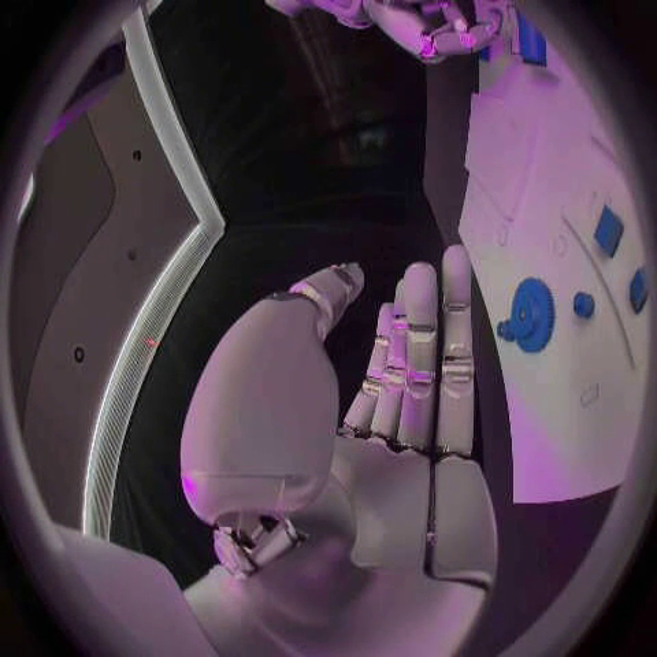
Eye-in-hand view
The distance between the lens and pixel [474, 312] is twenty-nine centimetres.
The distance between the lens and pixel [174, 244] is ninety-three centimetres.
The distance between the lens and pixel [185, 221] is ninety-nine centimetres.
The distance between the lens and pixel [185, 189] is ninety-three centimetres.
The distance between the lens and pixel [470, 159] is twenty-two centimetres.
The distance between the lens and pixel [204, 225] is one hundred thirteen centimetres.
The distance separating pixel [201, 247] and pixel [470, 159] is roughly one hundred forty-six centimetres.
